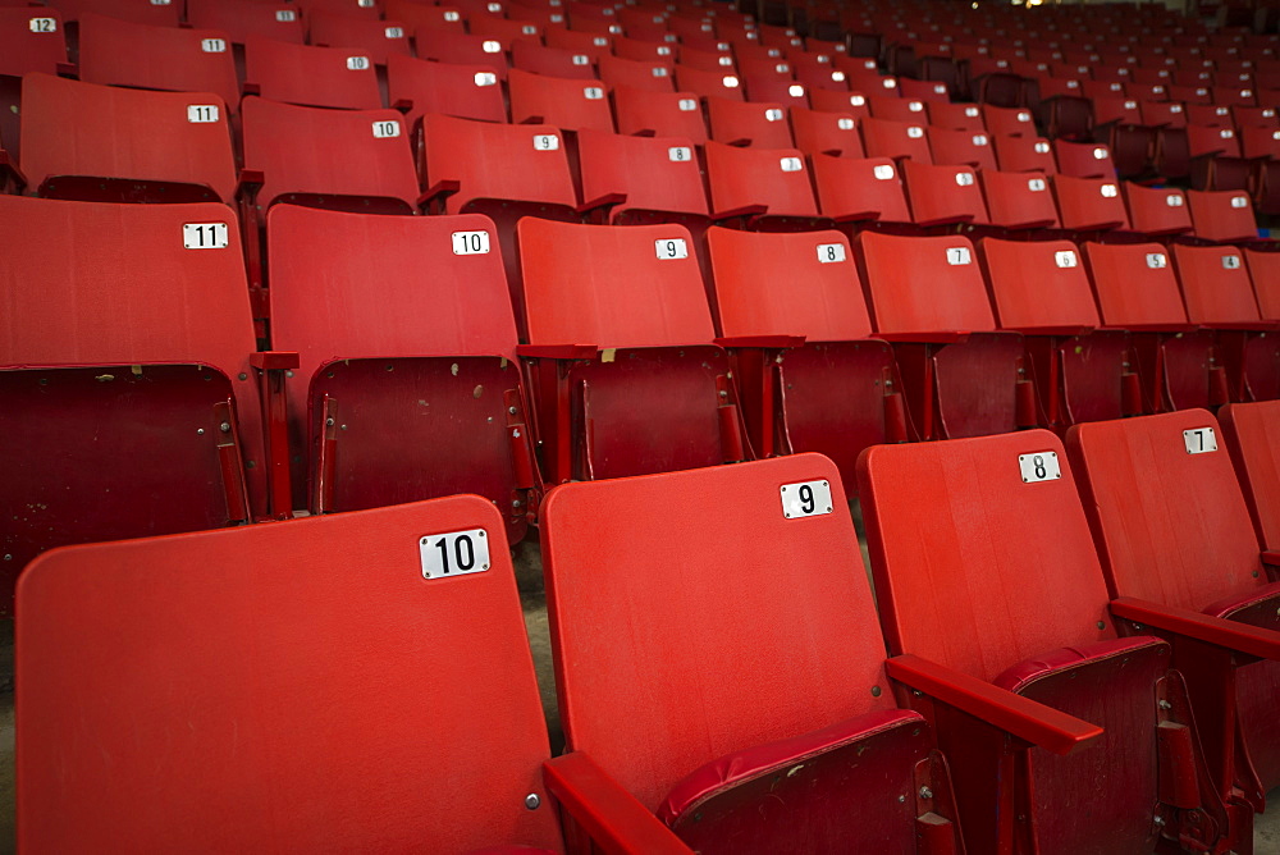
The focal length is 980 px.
Operator: I want to know how far the seat cushion located at (773, 760) is from the camera.
Robot: approx. 1.2 m
Operator: Of the two, the seat backrest located at (707, 616) and point (1171, 452), which one is farther back?
Robot: point (1171, 452)
Operator: What's the straight distance from the seat cushion located at (773, 760) over to the red armrest located at (995, 704)?
Robot: approx. 0.3 m
Operator: Is it the case that point (403, 722) is closer to the camera than point (192, 502)? Write 1 for yes and 0 for no.
Robot: 1
Operator: Please tell me the depth of the red armrest located at (995, 704) as seen from the camera.
Robot: approx. 1.3 m
